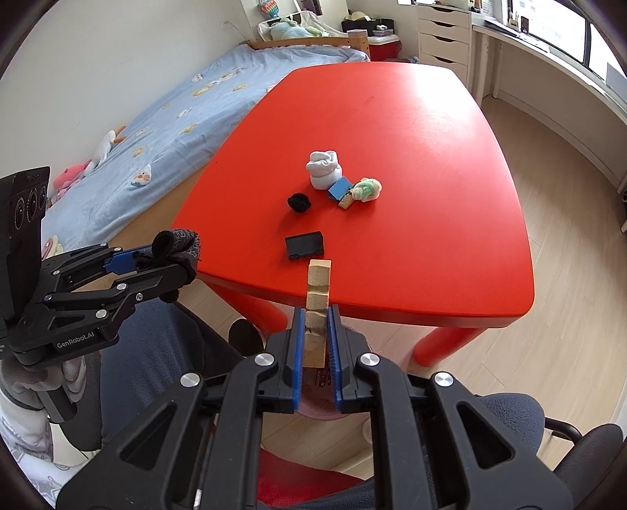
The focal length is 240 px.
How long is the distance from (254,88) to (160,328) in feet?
2.877

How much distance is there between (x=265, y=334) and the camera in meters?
0.691

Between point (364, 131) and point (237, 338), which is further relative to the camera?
point (237, 338)

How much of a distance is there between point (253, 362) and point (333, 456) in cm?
67.2

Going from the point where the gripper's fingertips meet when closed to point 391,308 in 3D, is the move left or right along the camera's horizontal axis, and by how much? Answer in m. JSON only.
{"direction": "right", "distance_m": 0.074}

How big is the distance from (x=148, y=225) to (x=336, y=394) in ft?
2.628

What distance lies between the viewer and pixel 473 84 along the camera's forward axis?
3.046ft

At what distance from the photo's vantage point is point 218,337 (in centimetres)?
39.2

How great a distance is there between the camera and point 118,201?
1.849 feet

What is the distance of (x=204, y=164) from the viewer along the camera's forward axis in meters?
0.677

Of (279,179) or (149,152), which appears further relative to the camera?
(149,152)

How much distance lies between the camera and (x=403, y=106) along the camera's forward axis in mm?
388

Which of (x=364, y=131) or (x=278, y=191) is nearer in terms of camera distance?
(x=278, y=191)

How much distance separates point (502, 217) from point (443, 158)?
12.4cm

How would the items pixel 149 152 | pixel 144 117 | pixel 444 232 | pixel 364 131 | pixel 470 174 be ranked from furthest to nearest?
1. pixel 144 117
2. pixel 149 152
3. pixel 364 131
4. pixel 470 174
5. pixel 444 232

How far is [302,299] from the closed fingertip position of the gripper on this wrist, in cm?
12.4

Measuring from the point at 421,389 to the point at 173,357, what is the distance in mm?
317

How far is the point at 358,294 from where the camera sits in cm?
23.3

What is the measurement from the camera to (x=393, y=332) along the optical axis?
636mm

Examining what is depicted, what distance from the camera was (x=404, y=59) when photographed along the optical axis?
1.484 m

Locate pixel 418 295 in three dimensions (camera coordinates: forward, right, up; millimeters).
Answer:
(217, 103, -40)

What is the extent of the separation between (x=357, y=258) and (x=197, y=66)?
186.5 centimetres

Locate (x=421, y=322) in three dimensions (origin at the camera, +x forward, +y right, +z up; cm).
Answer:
(22.6, 11.2, -7.0)

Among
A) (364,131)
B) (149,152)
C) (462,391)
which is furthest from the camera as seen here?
(149,152)

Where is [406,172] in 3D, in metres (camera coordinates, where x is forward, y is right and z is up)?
(0.298, 0.127, 0.111)

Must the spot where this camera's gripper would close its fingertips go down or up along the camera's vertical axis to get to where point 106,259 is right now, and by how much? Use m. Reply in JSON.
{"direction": "up", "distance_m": 0.032}

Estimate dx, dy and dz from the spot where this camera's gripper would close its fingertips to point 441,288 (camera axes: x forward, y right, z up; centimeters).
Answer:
(8.5, 12.6, 0.3)
